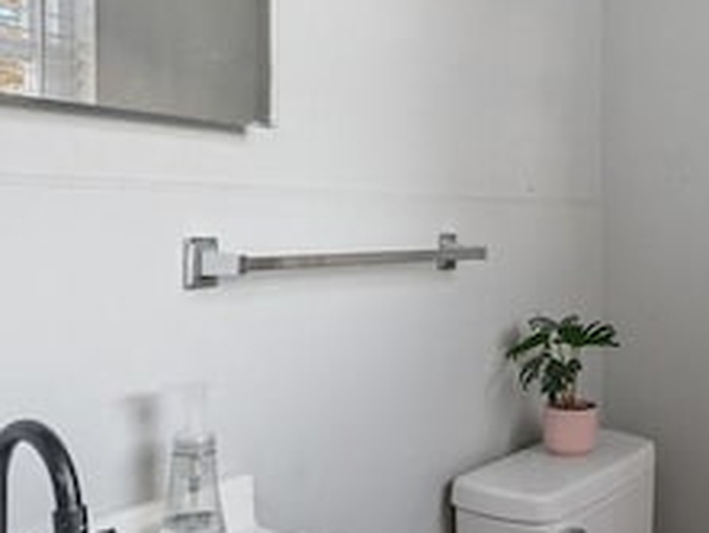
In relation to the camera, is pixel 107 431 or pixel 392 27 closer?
pixel 107 431

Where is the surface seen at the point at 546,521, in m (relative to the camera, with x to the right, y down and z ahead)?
(0.28, 0.37, 1.26)

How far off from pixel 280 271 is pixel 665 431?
0.91 meters

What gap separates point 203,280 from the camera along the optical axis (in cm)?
105

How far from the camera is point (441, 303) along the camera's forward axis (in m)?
1.38

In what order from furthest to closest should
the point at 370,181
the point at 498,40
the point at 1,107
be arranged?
the point at 498,40 > the point at 370,181 > the point at 1,107

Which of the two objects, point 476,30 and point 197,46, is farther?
point 476,30

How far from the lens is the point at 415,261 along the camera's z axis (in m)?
1.31

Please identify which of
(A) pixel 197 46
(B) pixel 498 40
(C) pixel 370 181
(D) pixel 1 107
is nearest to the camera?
(D) pixel 1 107

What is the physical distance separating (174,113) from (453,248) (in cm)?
51

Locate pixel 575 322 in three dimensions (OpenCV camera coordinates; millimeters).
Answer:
(388, 97, 1502)

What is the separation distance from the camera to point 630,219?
5.56 feet

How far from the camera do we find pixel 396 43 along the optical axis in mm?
1305

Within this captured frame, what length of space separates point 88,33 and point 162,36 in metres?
0.09

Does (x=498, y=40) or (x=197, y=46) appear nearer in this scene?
(x=197, y=46)

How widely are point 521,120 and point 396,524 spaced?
0.71 metres

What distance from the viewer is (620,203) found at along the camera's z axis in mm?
1709

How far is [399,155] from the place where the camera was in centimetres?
131

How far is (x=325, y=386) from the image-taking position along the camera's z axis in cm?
121

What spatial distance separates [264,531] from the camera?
3.60ft

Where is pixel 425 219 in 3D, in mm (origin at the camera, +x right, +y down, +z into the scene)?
(114, -72, 1351)

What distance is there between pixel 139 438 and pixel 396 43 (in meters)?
0.65

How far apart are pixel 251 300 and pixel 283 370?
0.10m
